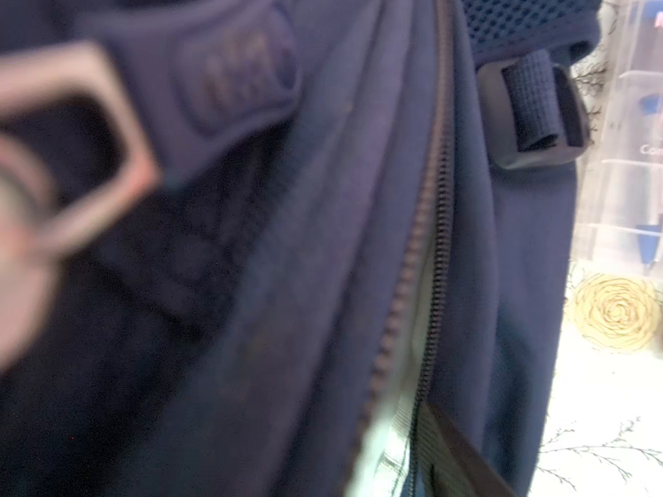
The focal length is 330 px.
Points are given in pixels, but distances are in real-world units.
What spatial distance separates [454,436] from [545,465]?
0.464 feet

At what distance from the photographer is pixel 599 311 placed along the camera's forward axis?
166 millimetres

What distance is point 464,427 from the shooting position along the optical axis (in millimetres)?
91

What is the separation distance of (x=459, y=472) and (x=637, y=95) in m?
0.18

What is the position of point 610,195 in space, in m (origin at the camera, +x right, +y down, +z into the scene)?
(0.131, -0.024, 0.159)

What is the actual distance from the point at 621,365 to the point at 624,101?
0.384 ft

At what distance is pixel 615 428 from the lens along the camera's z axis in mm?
171

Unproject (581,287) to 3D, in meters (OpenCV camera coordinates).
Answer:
(0.121, 0.017, 0.166)

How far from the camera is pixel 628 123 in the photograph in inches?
6.09

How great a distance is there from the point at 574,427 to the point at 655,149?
13.0 centimetres

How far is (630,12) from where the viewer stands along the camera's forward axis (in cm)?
15.0

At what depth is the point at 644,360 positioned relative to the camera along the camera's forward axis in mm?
165

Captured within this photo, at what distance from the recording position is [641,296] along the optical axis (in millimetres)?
162

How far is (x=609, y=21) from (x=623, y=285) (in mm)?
115

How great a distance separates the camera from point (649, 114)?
15.3 centimetres

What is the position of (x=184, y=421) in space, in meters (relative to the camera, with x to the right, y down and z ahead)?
(-0.033, 0.036, 0.075)

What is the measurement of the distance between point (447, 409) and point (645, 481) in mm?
158

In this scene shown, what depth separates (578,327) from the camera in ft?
0.55
